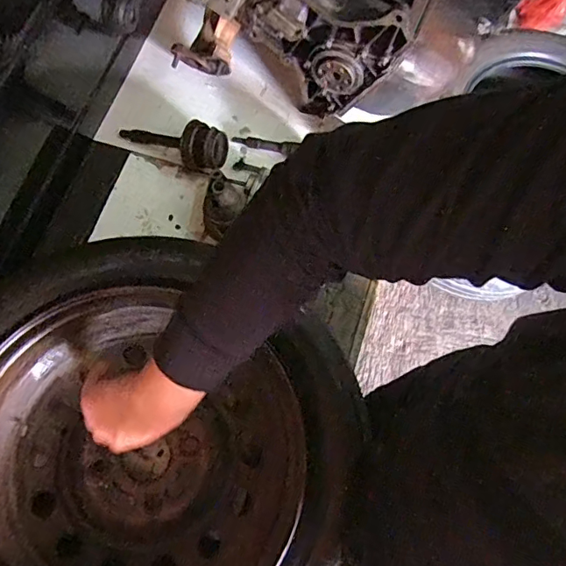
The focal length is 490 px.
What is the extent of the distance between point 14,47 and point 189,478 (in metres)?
0.710

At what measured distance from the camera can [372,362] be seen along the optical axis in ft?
4.742

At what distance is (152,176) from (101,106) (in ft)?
0.562

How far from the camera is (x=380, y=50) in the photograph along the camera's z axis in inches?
27.64

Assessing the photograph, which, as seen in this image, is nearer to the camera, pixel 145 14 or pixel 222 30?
pixel 222 30

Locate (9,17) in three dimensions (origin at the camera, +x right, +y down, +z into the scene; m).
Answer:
(-0.428, -0.415, 0.772)

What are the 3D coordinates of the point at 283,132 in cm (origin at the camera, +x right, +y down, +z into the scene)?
(0.1, -26.9, 88.3)

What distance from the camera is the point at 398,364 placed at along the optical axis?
144.6cm

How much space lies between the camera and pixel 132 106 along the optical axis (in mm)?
880

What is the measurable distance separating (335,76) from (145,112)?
34.2cm

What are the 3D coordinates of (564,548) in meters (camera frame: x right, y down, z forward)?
(0.268, 0.252, 0.470)

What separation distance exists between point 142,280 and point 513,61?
3.407 feet

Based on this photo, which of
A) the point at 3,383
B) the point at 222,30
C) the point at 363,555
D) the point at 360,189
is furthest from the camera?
the point at 222,30

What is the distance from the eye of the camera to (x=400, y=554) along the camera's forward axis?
510 mm

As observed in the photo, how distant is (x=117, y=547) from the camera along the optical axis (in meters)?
0.622

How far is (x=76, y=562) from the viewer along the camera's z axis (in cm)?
57.8

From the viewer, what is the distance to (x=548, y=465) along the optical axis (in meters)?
0.502

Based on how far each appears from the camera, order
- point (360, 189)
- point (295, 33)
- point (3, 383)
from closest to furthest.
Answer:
point (360, 189) < point (3, 383) < point (295, 33)

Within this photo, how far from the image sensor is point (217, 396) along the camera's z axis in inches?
25.56

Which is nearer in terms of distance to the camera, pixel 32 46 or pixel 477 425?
pixel 477 425

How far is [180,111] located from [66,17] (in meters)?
0.234

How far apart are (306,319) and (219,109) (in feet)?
1.603
